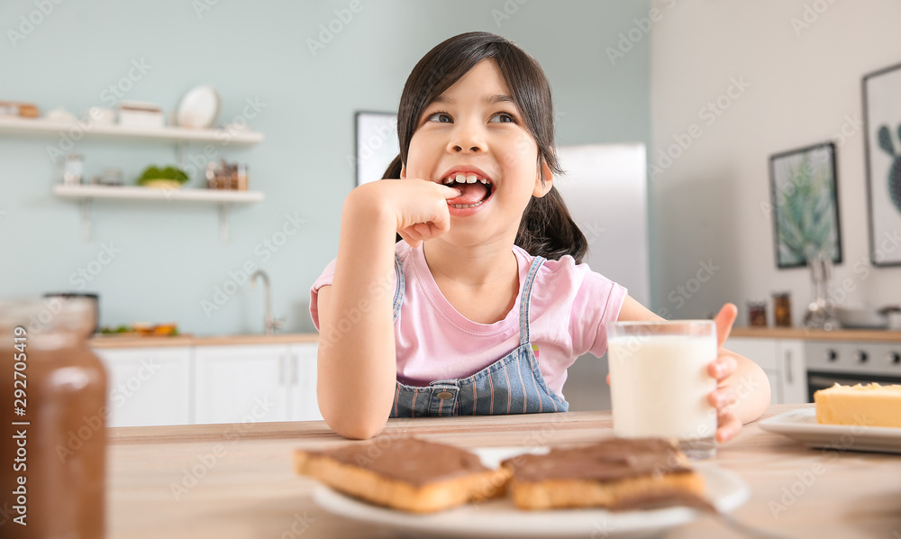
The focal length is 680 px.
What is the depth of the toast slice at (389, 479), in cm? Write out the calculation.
Opposite edges: (294, 451), (503, 493)
Real size ~ 13.4 cm
Size in pixels = sqrt((503 - 294)**2 + (493 - 451)**2) = 213 px
Depth = focal length * real size / size in pixels = 680 * 13.4 / 213 = 42.8 cm
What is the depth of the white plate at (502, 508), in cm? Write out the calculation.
Opposite edges: (312, 492), (749, 492)
Real size ~ 23.8 cm
Size in pixels = 749 - 312 = 437 px
Depth = focal length * real size / size in pixels = 680 * 23.8 / 437 = 37.0 cm
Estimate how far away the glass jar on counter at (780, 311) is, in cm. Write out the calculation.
Opposite edges: (781, 292), (783, 327)
Real size ~ 17.6 cm
Size in pixels = sqrt((783 - 781)**2 + (327 - 292)**2) = 35 px
Depth = focal length * real size / size in pixels = 680 * 17.6 / 35 = 341.9 cm
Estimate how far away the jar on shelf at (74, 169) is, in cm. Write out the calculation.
Opposite edges: (72, 153), (72, 184)
Real size ~ 15.3 cm
Size in pixels = 184 - 153 = 31 px
Depth = focal length * real size / size in pixels = 680 * 15.3 / 31 = 335.6 cm
